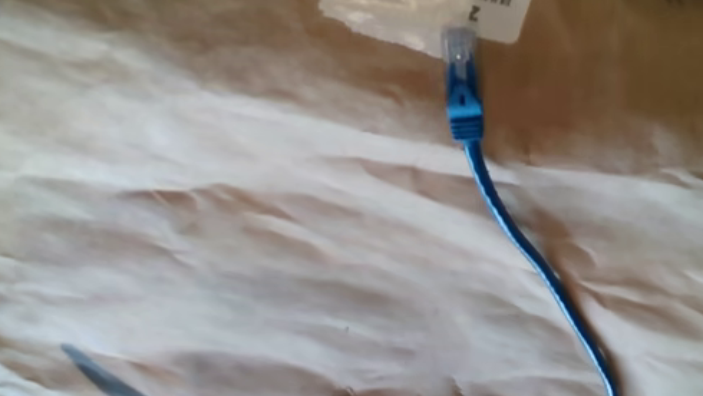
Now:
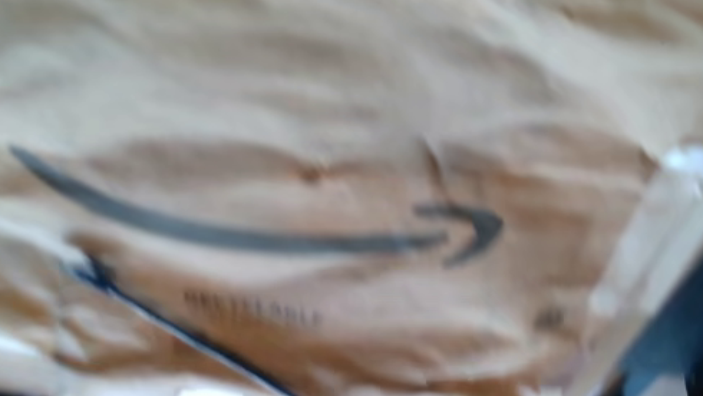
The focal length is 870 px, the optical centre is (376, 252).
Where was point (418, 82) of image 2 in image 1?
[454, 334]
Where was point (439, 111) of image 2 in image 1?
[471, 359]
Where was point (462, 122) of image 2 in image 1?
[492, 371]
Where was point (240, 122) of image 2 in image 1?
[283, 348]
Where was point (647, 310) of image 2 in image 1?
out of view
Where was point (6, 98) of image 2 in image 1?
[70, 305]
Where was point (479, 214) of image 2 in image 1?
out of view
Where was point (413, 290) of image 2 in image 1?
out of view
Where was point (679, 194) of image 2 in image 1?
out of view
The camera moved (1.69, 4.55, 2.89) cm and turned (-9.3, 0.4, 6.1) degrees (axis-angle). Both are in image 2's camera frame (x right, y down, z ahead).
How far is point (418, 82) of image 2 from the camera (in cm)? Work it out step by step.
In image 1: (454, 334)
Lens distortion: small
Without the rotation = (454, 334) rotated by (9.3, -0.4, -6.1) degrees = (449, 184)
Parallax in y = 184 - 82 = 102 px
Pixels from centre = 184 - 252 = -68 px
Depth = (focal length * move down - pixels from centre * move ahead) / parallax = (870 * 4.55 - (-68) * 2.89) / 102 = (3958.5 - (-196.52)) / 102 = 4155.02 / 102 = 40.7 cm
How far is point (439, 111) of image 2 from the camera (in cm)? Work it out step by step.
In image 1: (471, 359)
Lens distortion: small
Without the rotation = (471, 359) rotated by (9.3, -0.4, -6.1) degrees = (468, 207)
Parallax in y = 207 - 111 = 96 px
Pixels from centre = 207 - 252 = -45 px
Depth = (focal length * move down - pixels from centre * move ahead) / parallax = (870 * 4.55 - (-45) * 2.89) / 96 = (3958.5 - (-130.05)) / 96 = 4088.55 / 96 = 42.6 cm
